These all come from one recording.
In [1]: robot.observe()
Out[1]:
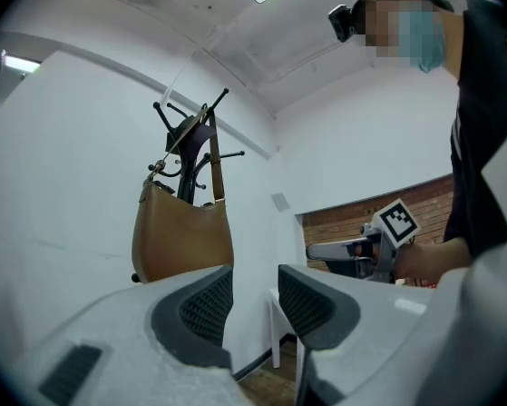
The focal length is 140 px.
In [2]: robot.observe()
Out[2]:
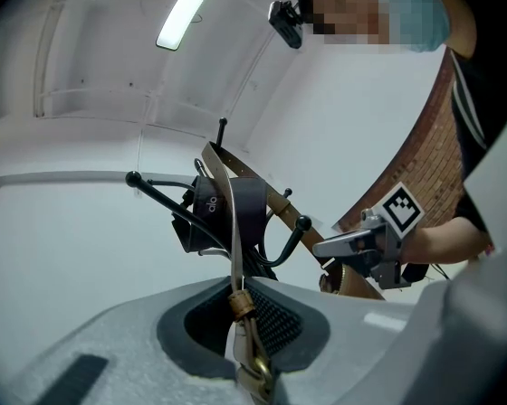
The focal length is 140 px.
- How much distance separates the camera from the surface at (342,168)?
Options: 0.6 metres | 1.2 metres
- 1.2 metres
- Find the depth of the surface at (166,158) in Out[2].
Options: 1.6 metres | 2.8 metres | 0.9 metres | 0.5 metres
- 0.9 metres
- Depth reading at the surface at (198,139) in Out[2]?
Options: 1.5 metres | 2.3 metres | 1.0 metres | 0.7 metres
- 1.5 metres
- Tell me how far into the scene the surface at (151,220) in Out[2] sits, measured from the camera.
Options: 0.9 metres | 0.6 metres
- 0.6 metres
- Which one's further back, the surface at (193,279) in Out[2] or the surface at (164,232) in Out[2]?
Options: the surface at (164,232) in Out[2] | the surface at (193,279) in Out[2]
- the surface at (164,232) in Out[2]
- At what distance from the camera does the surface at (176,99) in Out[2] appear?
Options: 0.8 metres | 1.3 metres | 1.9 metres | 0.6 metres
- 1.3 metres
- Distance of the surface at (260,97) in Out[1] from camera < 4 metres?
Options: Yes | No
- Yes
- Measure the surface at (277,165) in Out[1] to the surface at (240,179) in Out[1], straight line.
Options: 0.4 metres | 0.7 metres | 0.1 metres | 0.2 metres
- 0.7 metres
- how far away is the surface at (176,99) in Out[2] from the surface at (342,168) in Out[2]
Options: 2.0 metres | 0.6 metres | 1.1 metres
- 2.0 metres
